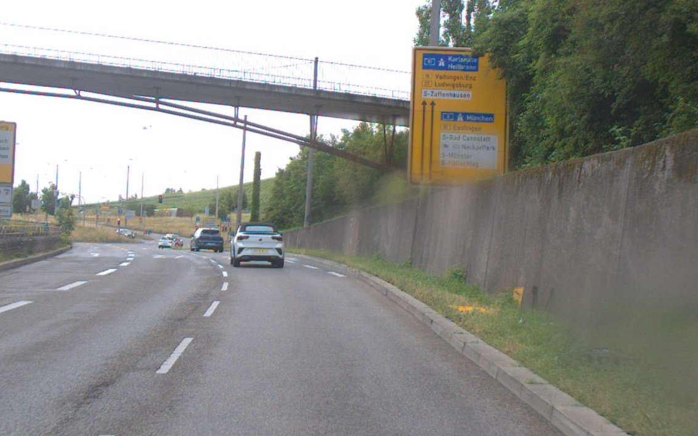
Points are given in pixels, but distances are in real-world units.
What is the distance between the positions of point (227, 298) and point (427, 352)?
8.47 metres

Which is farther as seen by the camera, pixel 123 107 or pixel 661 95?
pixel 123 107

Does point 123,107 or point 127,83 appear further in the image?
point 123,107

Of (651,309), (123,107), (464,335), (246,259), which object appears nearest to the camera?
(651,309)

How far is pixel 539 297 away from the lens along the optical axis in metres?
14.9

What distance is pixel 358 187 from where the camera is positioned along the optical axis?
5318 centimetres

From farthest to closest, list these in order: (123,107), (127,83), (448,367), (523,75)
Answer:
(123,107), (127,83), (523,75), (448,367)

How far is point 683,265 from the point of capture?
9.69 meters

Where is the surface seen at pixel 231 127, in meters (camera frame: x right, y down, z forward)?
(-5.30, -3.87, 44.83)

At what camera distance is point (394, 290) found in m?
21.6

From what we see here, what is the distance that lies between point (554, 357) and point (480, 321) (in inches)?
146

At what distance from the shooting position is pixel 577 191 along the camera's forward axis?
13.8 metres

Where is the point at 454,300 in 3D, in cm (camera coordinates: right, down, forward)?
(183, 136, 1730)

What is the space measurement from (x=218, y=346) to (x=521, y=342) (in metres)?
3.64

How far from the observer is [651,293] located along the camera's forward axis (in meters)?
10.4

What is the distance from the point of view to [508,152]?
27523mm

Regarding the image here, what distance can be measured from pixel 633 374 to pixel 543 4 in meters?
15.7

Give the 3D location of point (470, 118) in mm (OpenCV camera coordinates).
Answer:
(3331, -2611, 27549)

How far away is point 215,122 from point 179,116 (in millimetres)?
1596

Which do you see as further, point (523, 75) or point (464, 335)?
point (523, 75)

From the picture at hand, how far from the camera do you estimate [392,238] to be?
3437cm

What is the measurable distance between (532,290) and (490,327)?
9.31 feet

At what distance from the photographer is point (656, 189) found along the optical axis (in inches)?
421
